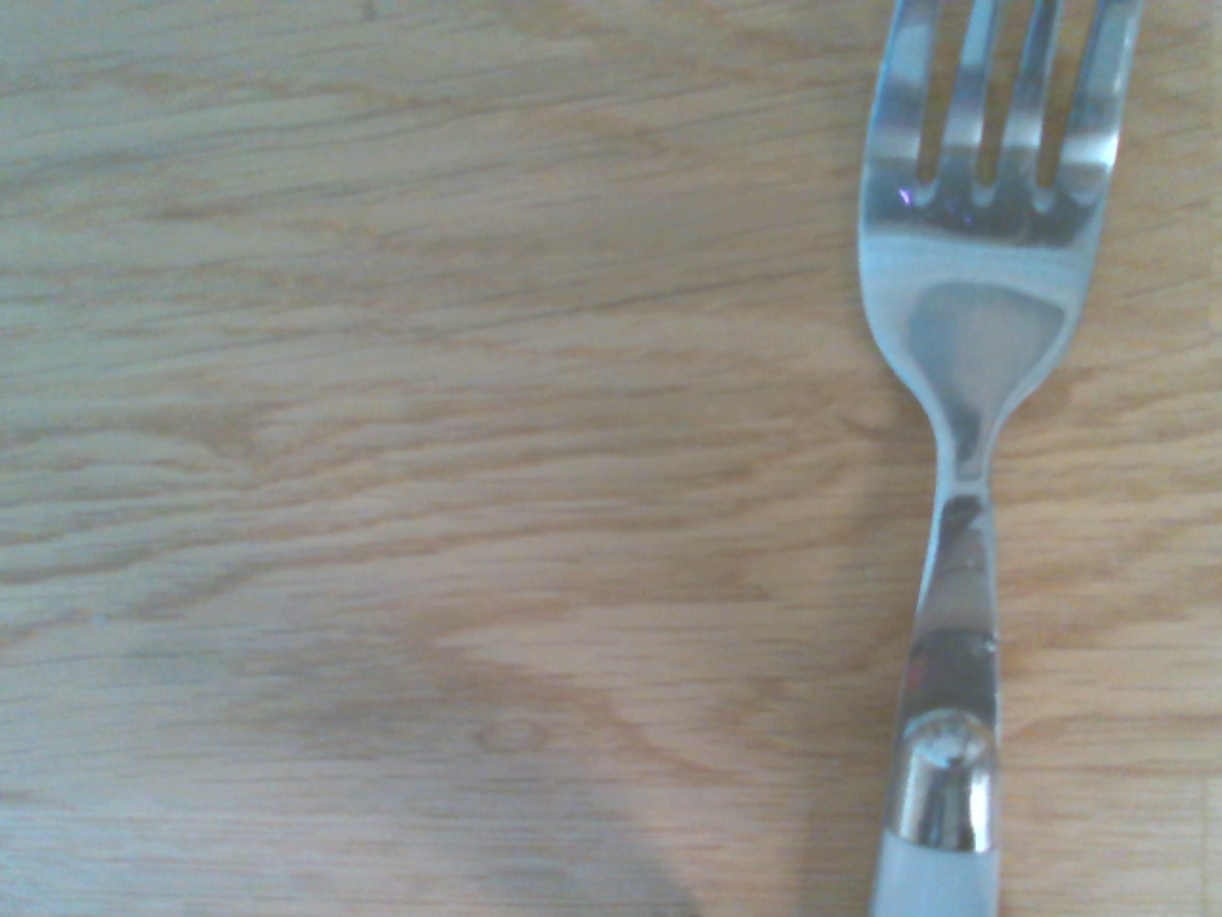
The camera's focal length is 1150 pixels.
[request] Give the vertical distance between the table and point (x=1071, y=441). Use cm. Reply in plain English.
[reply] Its height is 0.0 cm.
